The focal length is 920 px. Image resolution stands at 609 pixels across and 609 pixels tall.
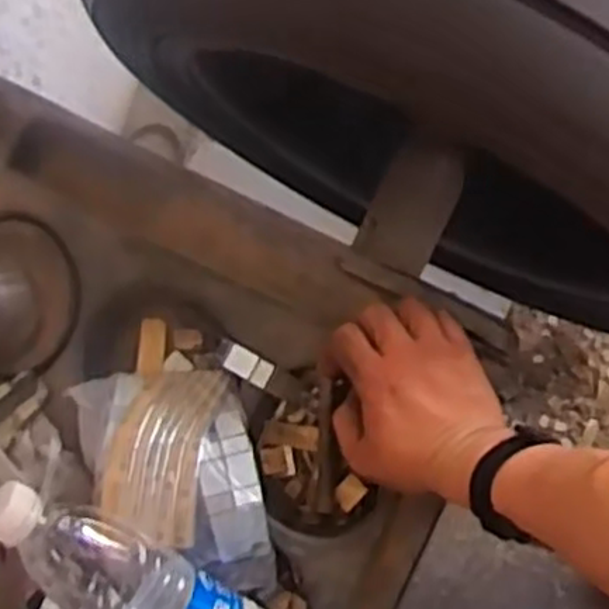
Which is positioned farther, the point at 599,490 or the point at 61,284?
the point at 61,284

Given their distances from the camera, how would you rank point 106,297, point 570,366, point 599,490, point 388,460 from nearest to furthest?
point 599,490 → point 388,460 → point 106,297 → point 570,366

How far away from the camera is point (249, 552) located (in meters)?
0.597

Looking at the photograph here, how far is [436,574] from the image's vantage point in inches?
52.72

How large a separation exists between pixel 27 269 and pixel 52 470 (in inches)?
5.32

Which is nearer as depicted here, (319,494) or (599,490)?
(599,490)

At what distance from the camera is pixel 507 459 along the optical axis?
541 mm

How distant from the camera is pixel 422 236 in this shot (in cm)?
80.8

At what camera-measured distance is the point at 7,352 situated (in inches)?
24.67

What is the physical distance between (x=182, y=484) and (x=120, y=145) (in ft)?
0.847

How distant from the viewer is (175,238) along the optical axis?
676mm

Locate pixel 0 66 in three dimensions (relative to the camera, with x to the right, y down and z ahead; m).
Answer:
(-0.366, -0.285, 1.187)

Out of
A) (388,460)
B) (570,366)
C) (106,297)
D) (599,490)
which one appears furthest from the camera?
(570,366)

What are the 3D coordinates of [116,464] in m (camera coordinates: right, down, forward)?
(-0.121, 0.104, 0.601)

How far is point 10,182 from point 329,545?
0.337 metres

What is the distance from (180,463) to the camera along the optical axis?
603 mm

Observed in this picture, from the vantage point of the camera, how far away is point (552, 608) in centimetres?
130.2

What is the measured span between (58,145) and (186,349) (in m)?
0.171

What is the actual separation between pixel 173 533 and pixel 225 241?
21.4cm

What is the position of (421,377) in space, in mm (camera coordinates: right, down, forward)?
(75, 47, 587)

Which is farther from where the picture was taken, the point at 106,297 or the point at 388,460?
the point at 106,297

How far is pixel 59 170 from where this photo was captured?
68.8 centimetres

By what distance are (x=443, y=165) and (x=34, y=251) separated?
34.8 centimetres
